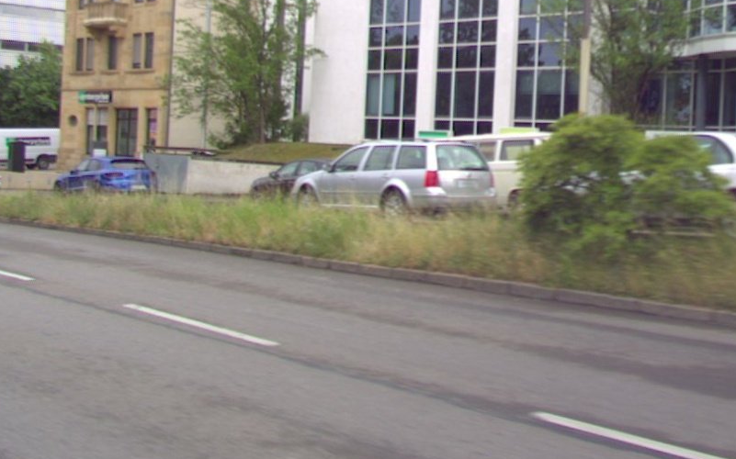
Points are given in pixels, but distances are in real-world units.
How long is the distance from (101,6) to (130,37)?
3.16m

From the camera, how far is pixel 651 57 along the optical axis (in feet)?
75.3

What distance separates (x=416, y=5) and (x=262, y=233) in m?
23.3

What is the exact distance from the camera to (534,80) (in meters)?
29.2

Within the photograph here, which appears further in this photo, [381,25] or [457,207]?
[381,25]

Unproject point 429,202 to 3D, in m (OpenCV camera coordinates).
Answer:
(0.99, -0.41, 14.66)

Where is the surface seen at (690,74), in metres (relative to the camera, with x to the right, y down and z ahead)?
(9.97, -4.60, 27.08)

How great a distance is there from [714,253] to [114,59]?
44.8m

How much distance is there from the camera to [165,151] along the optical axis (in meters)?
46.6

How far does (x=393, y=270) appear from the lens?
12523 millimetres

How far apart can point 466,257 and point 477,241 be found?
26cm

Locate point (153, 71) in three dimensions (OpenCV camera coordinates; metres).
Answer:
(-10.26, -7.61, 46.63)

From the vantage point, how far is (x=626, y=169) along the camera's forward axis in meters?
10.3

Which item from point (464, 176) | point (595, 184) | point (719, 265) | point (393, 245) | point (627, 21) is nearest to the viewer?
point (719, 265)

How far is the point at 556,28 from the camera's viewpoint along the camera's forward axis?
25377 mm

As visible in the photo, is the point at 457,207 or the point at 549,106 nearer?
the point at 457,207

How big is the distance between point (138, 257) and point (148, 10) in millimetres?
33039

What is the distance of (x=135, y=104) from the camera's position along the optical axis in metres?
47.8

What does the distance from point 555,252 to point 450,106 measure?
69.9 ft

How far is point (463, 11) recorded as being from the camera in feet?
110

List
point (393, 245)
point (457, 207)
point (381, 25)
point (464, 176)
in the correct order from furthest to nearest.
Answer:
point (381, 25), point (464, 176), point (393, 245), point (457, 207)

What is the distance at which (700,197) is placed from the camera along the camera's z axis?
9126 millimetres

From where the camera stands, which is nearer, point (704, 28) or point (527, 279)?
point (527, 279)
